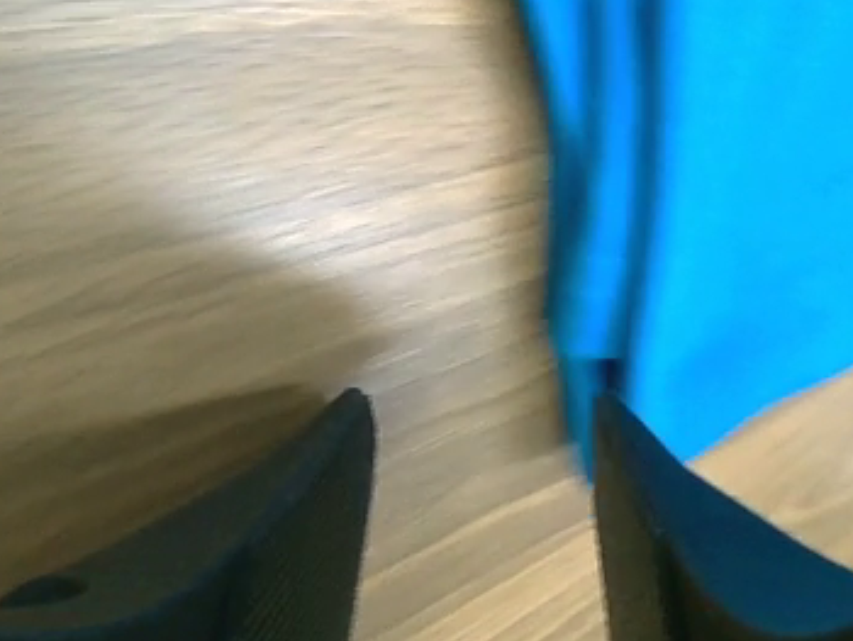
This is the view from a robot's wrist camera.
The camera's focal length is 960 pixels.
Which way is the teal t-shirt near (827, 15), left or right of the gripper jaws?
right
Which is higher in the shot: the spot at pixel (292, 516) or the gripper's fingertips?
the gripper's fingertips
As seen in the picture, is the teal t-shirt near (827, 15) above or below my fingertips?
above
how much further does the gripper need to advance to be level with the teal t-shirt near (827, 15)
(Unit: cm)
10.2 centimetres
